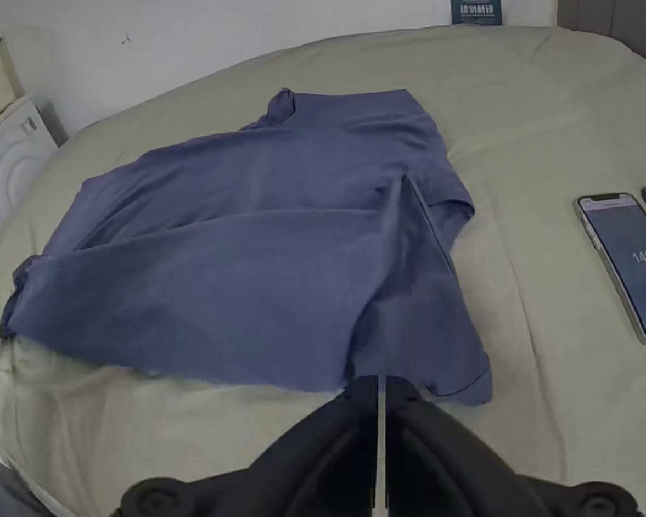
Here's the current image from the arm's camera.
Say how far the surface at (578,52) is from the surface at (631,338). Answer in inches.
24.0 in.
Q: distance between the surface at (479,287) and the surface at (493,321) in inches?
1.0 in.
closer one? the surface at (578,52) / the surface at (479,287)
The surface at (479,287).
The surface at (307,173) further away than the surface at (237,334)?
Yes.
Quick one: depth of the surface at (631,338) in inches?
5.1 in.
